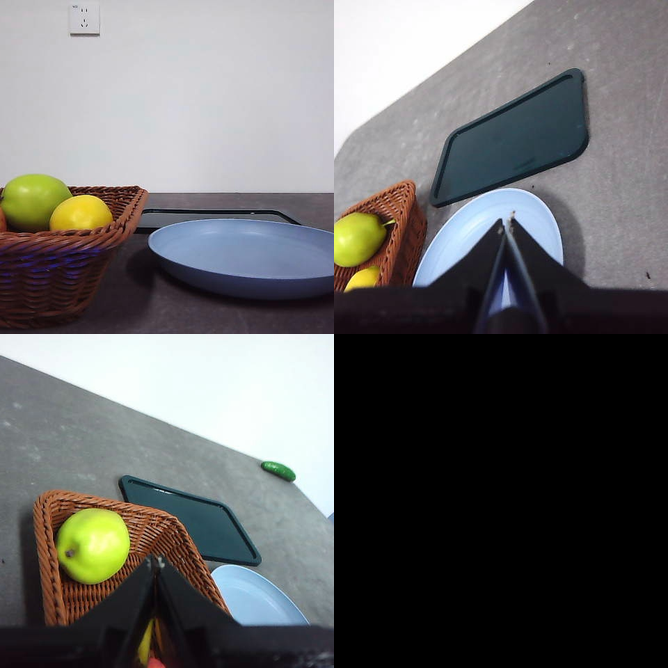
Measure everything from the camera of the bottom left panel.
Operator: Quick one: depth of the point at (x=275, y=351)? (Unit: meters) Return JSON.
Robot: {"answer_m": 0.887}
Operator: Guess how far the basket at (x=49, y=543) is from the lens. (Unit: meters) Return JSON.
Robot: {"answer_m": 0.271}
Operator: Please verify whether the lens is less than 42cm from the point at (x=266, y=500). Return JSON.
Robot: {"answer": false}
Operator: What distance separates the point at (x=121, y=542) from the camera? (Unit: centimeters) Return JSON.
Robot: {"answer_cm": 31.0}
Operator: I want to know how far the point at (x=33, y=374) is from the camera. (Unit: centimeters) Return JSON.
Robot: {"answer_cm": 66.7}
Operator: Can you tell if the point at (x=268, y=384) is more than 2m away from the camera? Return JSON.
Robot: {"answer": false}
